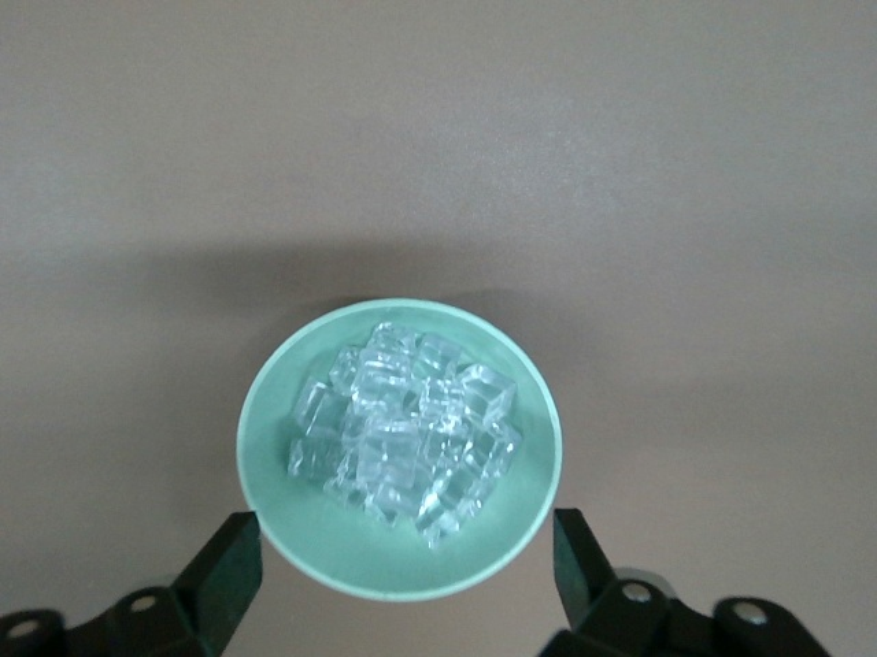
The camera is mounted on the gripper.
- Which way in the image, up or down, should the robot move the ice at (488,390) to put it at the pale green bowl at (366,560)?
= down
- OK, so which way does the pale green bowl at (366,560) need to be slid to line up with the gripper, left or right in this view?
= right
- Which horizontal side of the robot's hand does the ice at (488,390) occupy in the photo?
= right
